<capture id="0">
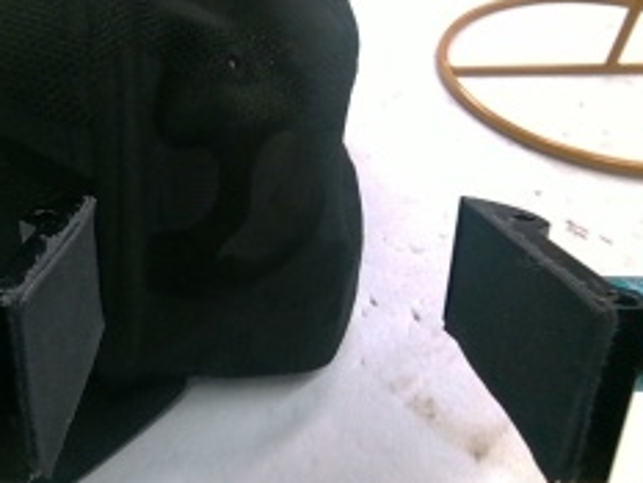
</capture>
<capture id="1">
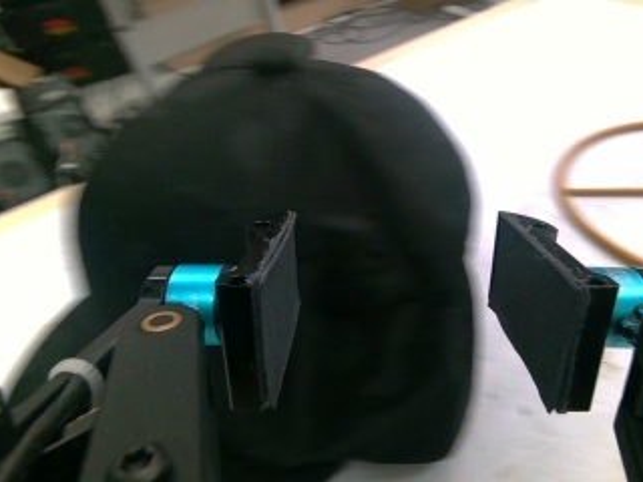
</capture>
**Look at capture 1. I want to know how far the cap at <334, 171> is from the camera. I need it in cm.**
13.7

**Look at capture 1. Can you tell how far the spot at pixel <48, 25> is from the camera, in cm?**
223.7

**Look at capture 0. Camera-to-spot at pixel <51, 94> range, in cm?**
11.7

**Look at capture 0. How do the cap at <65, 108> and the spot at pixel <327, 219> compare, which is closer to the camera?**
cap at <65, 108>

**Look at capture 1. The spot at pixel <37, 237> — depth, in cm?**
34.2

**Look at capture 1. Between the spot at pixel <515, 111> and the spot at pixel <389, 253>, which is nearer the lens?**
spot at pixel <389, 253>

